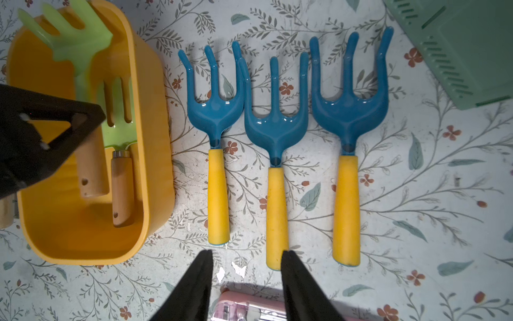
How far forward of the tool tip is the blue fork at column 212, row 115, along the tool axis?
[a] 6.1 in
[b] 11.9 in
a
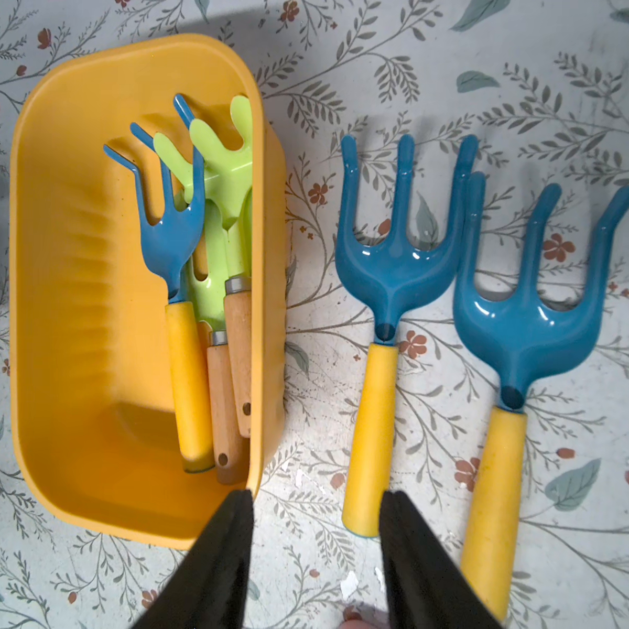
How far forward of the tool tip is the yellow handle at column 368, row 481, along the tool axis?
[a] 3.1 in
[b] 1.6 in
a
